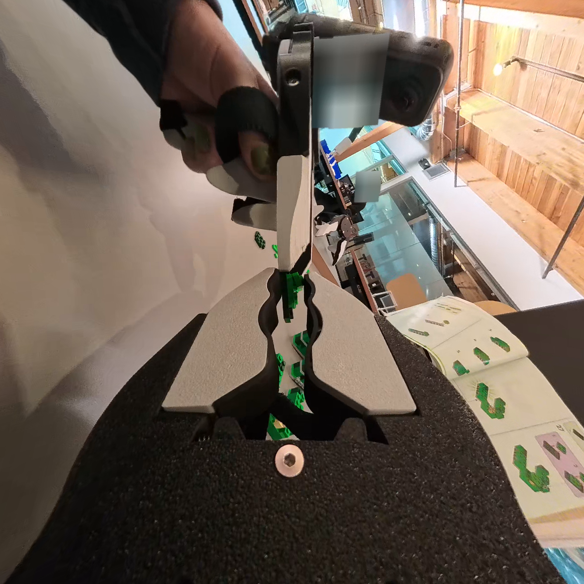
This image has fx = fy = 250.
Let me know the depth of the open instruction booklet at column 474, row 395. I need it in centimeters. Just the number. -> 42.0
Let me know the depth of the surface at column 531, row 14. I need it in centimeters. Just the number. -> 235.5
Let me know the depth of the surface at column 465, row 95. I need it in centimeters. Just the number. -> 408.4
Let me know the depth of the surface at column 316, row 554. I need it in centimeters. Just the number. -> 3.9
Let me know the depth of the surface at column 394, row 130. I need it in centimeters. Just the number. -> 466.8
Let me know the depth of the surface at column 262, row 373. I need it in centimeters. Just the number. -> 7.1
